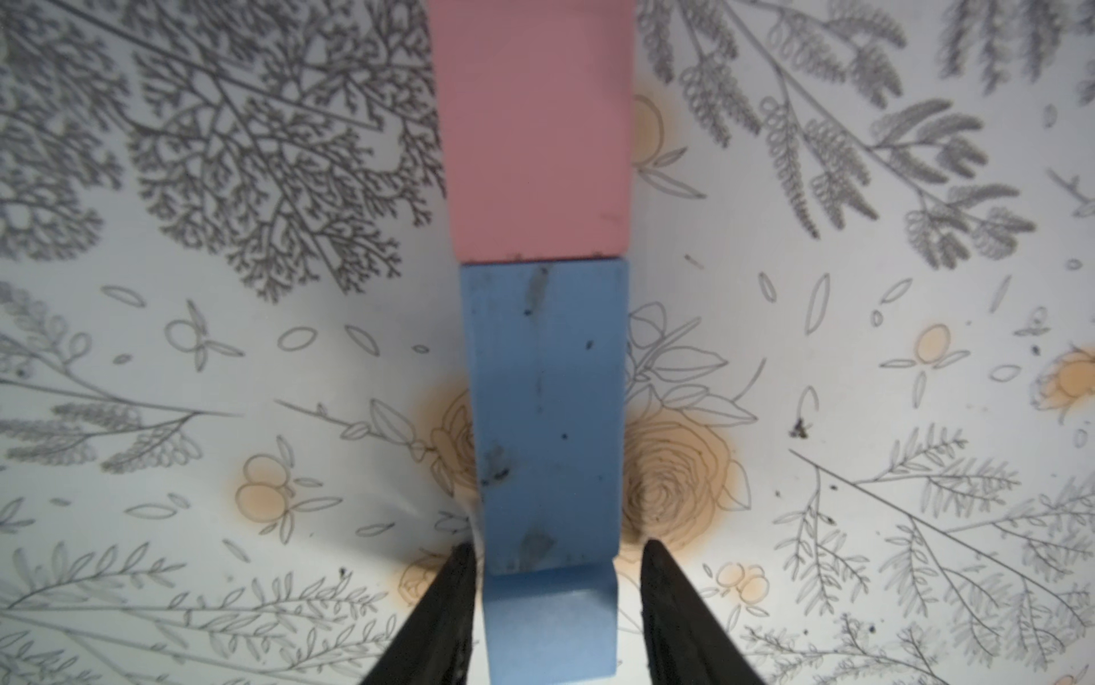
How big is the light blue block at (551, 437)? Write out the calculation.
True span ~ 5.9 cm
Opposite edges: (543, 262), (557, 567)
Span in pixels = sqrt((557 - 543)**2 + (567 - 262)**2) = 305 px
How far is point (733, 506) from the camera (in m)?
0.10
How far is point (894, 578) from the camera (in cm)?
11.8
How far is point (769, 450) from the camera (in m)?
0.10
